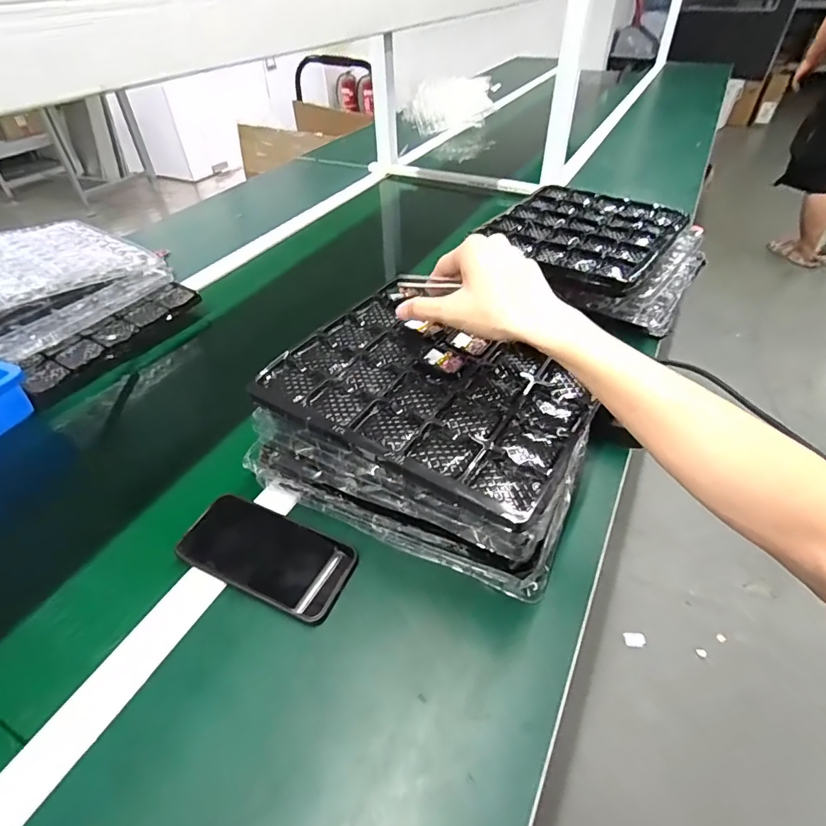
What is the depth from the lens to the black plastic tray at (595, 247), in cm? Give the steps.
Edges: (478, 228), (656, 261)
Real span parallel to the image plane ≈ 28.9 cm
Span in the image = √((656 - 478)² + (261 - 228)²) = 181 px
Focal length ≈ 470 px
Depth = focal length × real span / span in the image = 470 × 28.9 / 181 = 75.0 cm
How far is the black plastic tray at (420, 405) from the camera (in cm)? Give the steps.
Edges: (268, 364), (541, 503)
Real span parallel to the image plane ≈ 29.6 cm
Span in the image = √((541 - 268)² + (503 - 364)²) = 306 px
Depth = focal length × real span / span in the image = 470 × 29.6 / 306 = 45.5 cm
